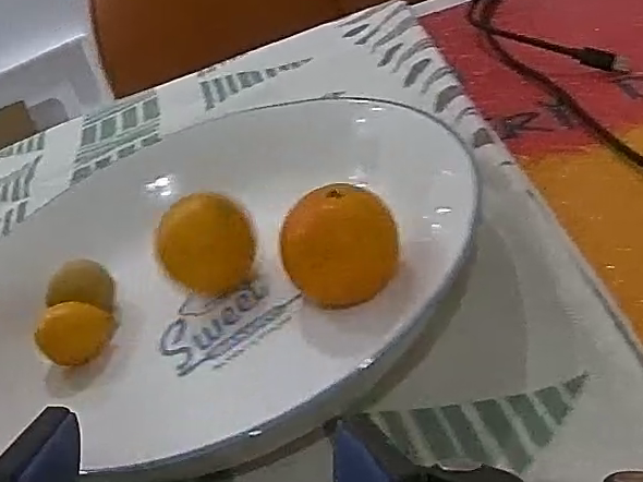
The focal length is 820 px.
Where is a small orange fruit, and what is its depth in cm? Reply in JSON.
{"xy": [339, 233], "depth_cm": 25.9}
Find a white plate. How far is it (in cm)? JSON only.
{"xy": [193, 381], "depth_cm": 27.1}
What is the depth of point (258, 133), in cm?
34.7
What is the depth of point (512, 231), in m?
0.26
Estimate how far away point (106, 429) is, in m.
0.27
